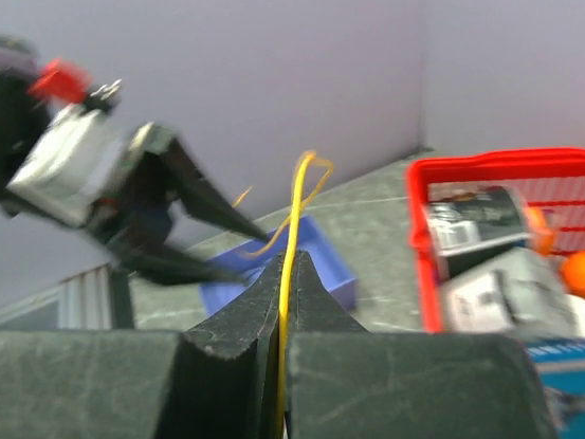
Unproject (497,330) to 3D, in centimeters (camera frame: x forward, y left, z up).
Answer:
(40.3, -20.2, -11.0)

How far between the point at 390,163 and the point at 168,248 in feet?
2.453

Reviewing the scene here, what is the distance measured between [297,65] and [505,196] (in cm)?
41.4

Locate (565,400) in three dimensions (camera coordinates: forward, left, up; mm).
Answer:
(380, -255, -169)

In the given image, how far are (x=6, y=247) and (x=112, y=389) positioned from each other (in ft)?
2.800

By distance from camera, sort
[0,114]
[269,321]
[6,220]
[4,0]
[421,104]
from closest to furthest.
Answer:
[269,321], [0,114], [4,0], [6,220], [421,104]

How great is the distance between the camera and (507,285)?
16.06 inches

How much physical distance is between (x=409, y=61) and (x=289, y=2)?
0.283 metres

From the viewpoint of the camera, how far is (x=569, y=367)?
0.368m

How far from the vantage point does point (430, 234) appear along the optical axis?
470 millimetres

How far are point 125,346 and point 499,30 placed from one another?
0.739 meters

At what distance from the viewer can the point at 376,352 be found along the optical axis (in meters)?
0.033

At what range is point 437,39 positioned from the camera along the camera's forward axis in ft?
2.451

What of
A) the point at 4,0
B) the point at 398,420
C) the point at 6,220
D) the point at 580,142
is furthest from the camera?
the point at 6,220

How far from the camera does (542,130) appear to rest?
637 millimetres

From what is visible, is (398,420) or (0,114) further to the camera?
(0,114)

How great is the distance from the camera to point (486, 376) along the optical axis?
0.031 meters

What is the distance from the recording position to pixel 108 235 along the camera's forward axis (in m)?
0.250

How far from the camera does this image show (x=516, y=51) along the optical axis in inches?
23.98

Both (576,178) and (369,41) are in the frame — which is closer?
(576,178)

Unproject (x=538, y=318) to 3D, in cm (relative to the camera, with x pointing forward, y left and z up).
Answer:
(38.5, -23.3, -9.4)

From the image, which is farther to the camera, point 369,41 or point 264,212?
point 264,212

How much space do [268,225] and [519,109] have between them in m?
0.501
